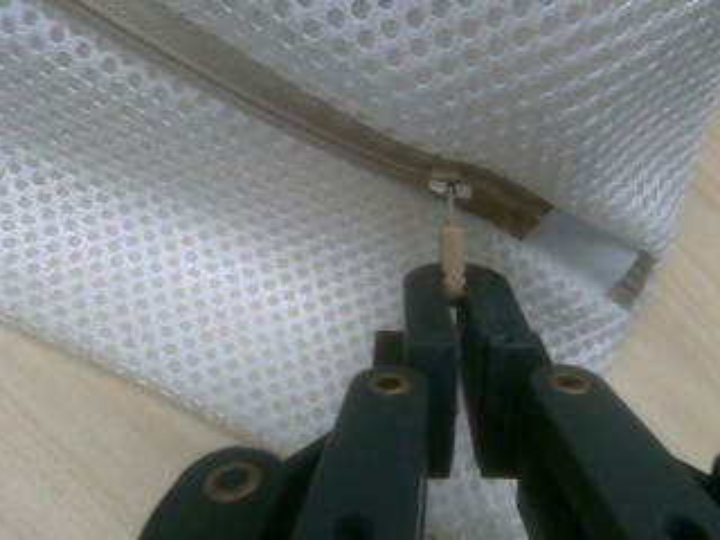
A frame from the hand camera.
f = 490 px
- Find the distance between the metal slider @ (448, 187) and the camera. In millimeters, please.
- I'd say 104 millimetres.
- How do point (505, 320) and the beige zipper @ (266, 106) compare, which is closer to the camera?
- Going with point (505, 320).
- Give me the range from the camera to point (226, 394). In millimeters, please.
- 118 millimetres, roughly.
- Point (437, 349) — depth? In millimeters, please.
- The camera is 70 millimetres from point (437, 349).
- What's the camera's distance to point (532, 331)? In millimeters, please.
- Roughly 73 millimetres.
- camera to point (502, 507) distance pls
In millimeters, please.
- The depth is 97 millimetres.
